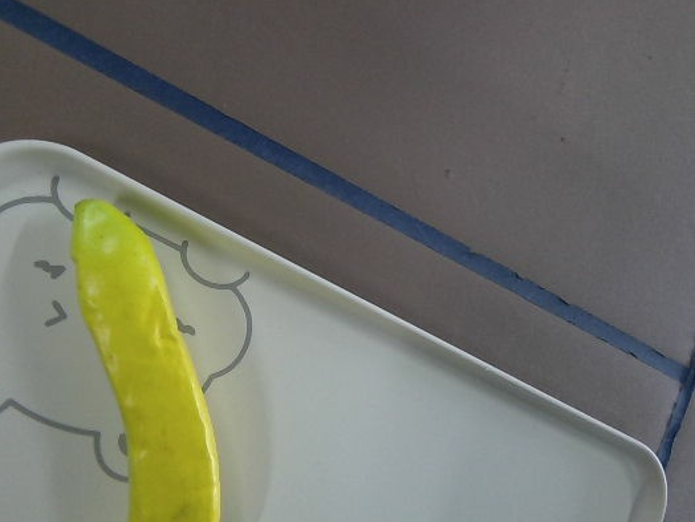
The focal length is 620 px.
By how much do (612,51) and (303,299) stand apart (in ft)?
0.724

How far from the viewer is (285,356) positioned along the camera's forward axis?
0.277 m

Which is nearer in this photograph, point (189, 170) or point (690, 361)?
point (189, 170)

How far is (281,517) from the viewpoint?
0.278 metres

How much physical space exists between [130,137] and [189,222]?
0.042 m

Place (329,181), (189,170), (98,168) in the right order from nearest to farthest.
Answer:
(98,168) < (189,170) < (329,181)

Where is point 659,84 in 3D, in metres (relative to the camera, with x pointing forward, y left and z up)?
(0.348, -0.179, 0.101)

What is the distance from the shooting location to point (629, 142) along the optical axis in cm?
34.1

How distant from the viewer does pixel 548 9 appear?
32.2 centimetres

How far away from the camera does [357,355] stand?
288 mm

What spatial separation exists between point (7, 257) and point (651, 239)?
32.3cm

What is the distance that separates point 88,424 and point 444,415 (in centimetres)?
16.1

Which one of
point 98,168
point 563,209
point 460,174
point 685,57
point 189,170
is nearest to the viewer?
point 98,168

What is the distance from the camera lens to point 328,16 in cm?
28.2

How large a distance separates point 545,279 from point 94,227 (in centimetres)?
22.1

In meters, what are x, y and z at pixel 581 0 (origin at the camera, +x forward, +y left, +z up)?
(0.329, -0.127, 0.141)

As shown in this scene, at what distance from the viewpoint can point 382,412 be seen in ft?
0.960

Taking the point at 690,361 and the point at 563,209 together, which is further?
the point at 690,361

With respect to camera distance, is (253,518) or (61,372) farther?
(253,518)

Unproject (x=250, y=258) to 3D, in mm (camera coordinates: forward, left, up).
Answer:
(269, 42, 1)

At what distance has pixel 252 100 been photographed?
272mm

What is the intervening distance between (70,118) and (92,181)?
2.7 centimetres

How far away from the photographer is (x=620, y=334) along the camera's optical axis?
0.341 meters
